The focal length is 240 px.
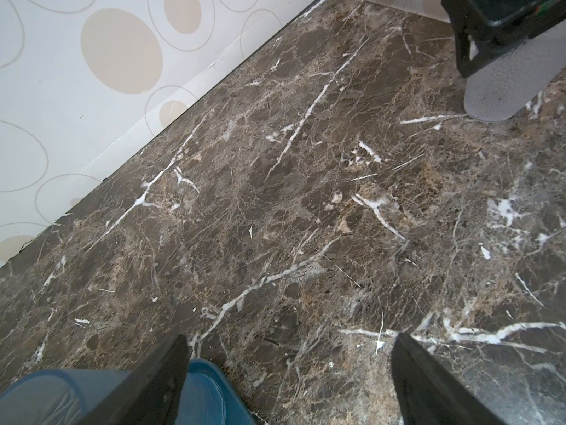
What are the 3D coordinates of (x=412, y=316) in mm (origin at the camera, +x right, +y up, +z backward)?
(116, -87, -210)

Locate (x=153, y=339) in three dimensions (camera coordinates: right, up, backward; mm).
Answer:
(-144, -132, -269)

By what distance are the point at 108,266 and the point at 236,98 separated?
0.996 feet

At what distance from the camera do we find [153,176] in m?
0.38

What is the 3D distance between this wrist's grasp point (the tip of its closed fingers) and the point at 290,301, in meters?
0.15

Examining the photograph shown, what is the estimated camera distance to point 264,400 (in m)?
0.22

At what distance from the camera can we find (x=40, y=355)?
301 millimetres

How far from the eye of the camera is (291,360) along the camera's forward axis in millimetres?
223

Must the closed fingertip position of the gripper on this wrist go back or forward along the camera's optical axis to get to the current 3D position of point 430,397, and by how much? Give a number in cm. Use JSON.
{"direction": "back", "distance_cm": 2.5}

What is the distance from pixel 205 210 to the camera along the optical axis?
32.4 cm

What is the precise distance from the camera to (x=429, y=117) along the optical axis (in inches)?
11.33

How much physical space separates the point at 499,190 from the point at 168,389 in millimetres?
306

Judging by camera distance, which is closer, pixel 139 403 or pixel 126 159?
pixel 139 403

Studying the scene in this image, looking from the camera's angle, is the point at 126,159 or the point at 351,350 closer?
the point at 351,350

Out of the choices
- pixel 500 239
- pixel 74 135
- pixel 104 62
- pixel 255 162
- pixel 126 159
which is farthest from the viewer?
pixel 126 159

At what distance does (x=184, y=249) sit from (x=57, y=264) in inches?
8.43

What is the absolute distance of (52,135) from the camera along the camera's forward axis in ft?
1.21

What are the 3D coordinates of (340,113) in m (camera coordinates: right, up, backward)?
(0.080, 0.128, -0.329)

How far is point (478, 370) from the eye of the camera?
0.18 meters

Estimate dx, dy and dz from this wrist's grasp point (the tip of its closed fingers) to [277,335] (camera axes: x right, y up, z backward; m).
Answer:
(-0.007, -0.062, -0.141)

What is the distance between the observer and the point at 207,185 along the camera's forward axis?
34.1 cm

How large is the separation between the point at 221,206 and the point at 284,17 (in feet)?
1.33

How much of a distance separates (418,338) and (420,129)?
21.8 centimetres

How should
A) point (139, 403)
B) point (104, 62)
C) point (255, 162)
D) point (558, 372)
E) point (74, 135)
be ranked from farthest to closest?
point (74, 135), point (104, 62), point (255, 162), point (558, 372), point (139, 403)

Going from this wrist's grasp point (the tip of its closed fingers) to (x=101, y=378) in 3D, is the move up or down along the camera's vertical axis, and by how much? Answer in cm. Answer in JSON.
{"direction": "down", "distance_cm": 3.3}

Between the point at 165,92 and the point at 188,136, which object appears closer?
the point at 188,136

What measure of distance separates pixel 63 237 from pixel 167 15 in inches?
14.13
